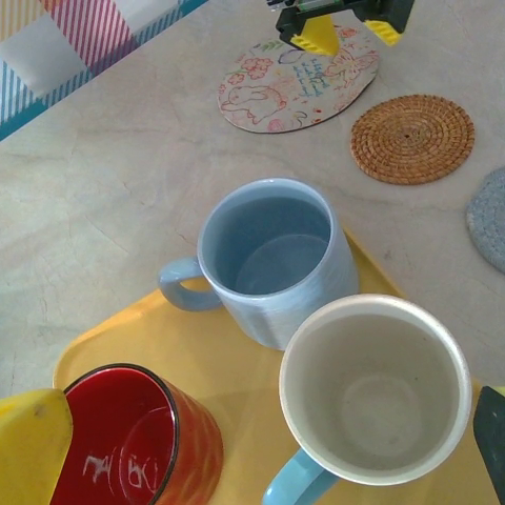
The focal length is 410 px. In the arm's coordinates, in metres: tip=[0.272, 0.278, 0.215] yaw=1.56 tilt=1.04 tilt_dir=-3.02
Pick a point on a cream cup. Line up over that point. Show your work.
Cream cup: at (375, 389)
Where the gripper would land: (325, 458)
Offset right in the picture ≈ 0.025 m
Offset up in the picture ≈ 0.049 m
Picture right, in the arm's axes = (cos(yaw), sin(yaw)) = (cos(1.56), sin(1.56)) = (0.011, 1.000)
Picture up, in the arm's axes = (-sin(yaw), cos(yaw)) = (-1.000, 0.011)
Move = offset right * picture right + offset up * picture up = 0.025 * (0.011, 1.000) + 0.049 * (-1.000, 0.011) = (-0.049, 0.026) m
Goal = tip + move = (0.272, 0.278) + (-0.049, 0.026) = (0.223, 0.304) m
Length of the move = sqrt((-0.049)^2 + 0.026^2) = 0.055 m
Lined up already (within 0.02 m)? 0.055 >= 0.02, so no
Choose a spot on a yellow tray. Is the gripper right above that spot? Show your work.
Yellow tray: at (114, 342)
Where the gripper would land: (325, 458)
Offset right in the picture ≈ -0.183 m
Offset up in the picture ≈ 0.104 m
Picture right, in the arm's axes = (cos(yaw), sin(yaw)) = (cos(1.56), sin(1.56)) = (0.011, 1.000)
Picture up, in the arm's axes = (-sin(yaw), cos(yaw)) = (-1.000, 0.011)
Move = offset right * picture right + offset up * picture up = -0.183 * (0.011, 1.000) + 0.104 * (-1.000, 0.011) = (-0.106, -0.182) m
Goal = tip + move = (0.272, 0.278) + (-0.106, -0.182) = (0.166, 0.096) m
Length of the move = sqrt((-0.106)^2 + (-0.182)^2) = 0.211 m
Lined up (within 0.02 m)? 0.211 >= 0.02, so no
